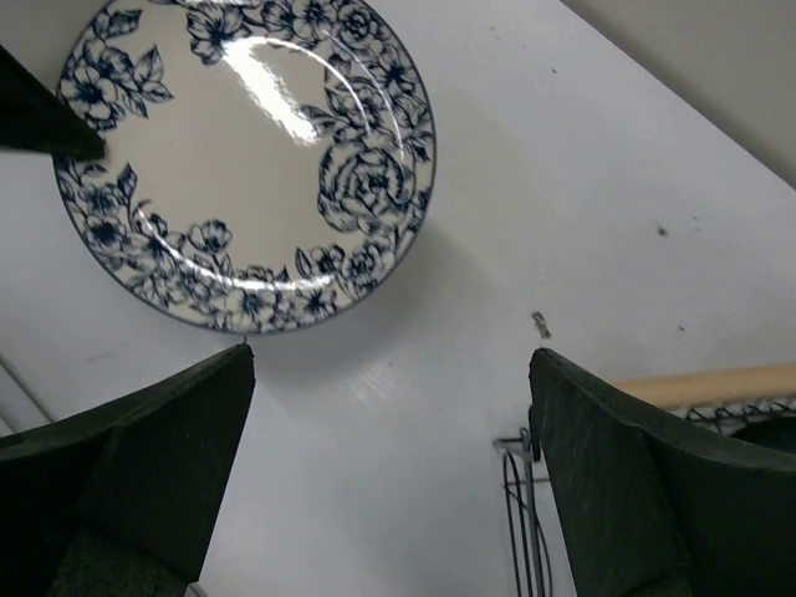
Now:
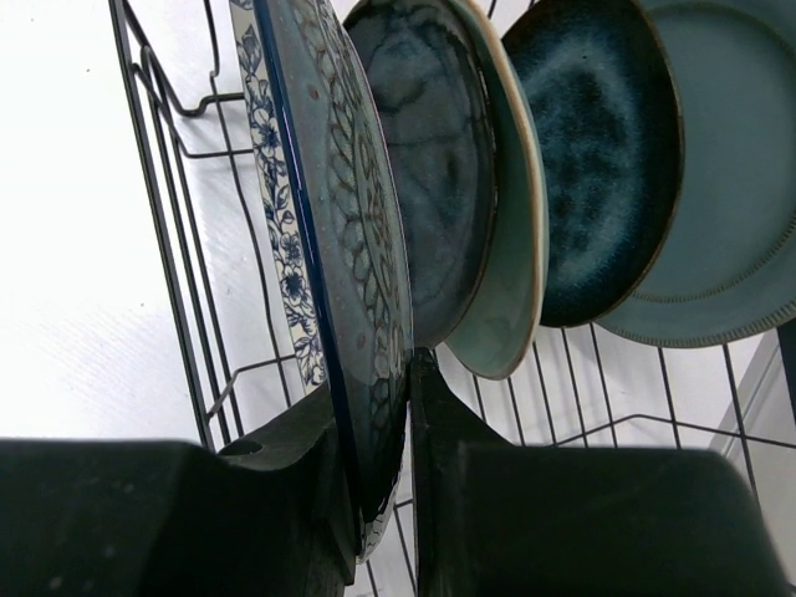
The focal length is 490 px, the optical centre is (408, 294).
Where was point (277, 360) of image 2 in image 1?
out of view
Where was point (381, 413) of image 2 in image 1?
on the gripper
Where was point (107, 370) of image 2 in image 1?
out of view
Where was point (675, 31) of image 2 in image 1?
out of view
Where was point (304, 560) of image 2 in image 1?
on the gripper
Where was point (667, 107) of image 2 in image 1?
out of view
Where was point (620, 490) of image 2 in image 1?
on the gripper
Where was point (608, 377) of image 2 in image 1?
out of view
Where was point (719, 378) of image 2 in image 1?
out of view
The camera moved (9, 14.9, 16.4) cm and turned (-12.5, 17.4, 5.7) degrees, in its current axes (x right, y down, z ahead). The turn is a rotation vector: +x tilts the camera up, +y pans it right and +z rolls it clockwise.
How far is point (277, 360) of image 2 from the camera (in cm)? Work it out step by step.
Match in image 1: out of view, so can't triangulate
Depth by eye ≈ 32.6 cm
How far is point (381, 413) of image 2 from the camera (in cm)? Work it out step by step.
Match in image 1: it moves with the camera, so can't triangulate
Depth by eye ≈ 10.3 cm
